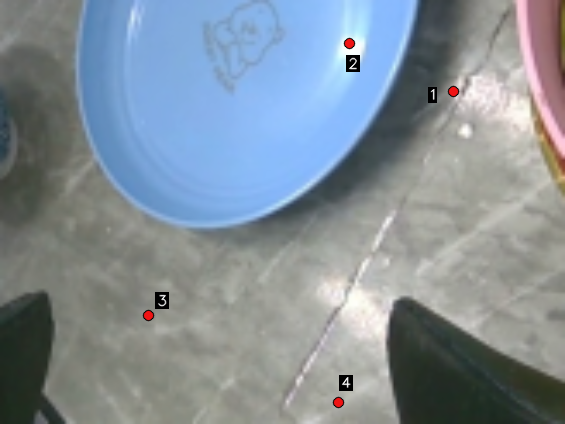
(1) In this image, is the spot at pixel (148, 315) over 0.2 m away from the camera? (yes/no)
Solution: yes
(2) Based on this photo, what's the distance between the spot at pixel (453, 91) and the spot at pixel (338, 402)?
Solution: 0.140 m
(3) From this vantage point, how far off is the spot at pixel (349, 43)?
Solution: 0.287 m
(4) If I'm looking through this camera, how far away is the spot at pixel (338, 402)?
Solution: 0.280 m
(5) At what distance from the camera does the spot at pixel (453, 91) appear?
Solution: 0.265 m
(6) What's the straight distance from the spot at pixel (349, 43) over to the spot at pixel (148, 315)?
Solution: 0.178 m
